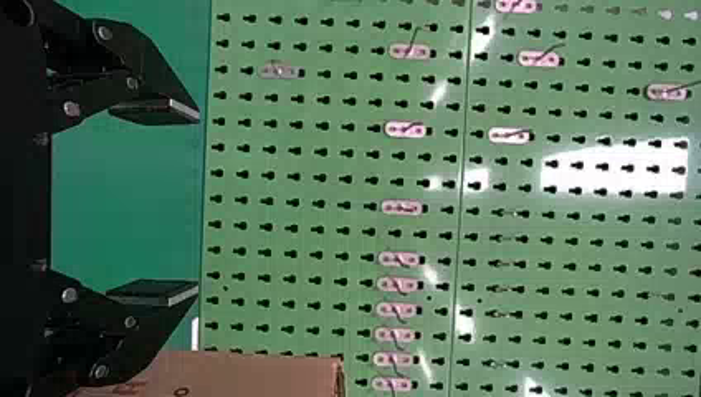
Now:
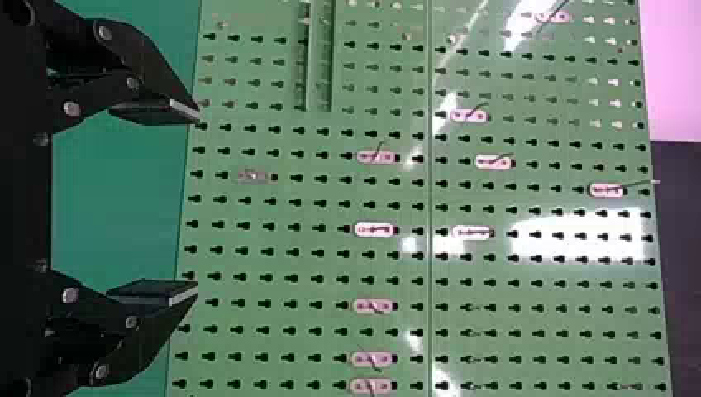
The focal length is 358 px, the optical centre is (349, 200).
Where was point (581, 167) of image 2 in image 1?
[640, 66]
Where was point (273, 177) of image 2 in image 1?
[300, 73]
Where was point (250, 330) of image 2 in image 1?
[279, 227]
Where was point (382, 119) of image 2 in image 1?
[418, 9]
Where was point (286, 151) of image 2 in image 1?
[314, 45]
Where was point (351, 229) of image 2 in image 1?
[381, 128]
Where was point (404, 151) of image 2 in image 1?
[441, 45]
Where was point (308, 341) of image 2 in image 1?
[335, 240]
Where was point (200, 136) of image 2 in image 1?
[224, 29]
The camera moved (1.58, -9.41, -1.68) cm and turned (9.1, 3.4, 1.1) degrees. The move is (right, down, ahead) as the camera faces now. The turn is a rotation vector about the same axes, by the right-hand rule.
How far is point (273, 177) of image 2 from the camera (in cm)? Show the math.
Same point in image 1: (300, 73)
Lens distortion: small
Corrected for the turn = (300, 73) rotated by (-9.1, -3.4, -1.1) degrees = (279, 134)
Shift in y = 134 - 177 = -43 px
Pixels from centre = 134 - 200 = -66 px
Depth = (focal length * move down - pixels from centre * move ahead) / shift = (358 * (-9.41) - (-66) * (-1.68)) / (-43) = (-3368.78 - 110.88) / (-43) = -3479.66 / (-43) = 80.9 cm
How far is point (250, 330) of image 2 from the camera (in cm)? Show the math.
Same point in image 1: (279, 227)
Lens distortion: small
Corrected for the turn = (279, 227) rotated by (-9.1, -3.4, -1.1) degrees = (256, 288)
Shift in y = 288 - 330 = -42 px
Pixels from centre = 288 - 200 = 88 px
Depth = (focal length * move down - pixels from centre * move ahead) / shift = (358 * (-9.41) - 88 * (-1.68)) / (-42) = (-3368.78 - (-147.84)) / (-42) = -3220.94 / (-42) = 76.7 cm
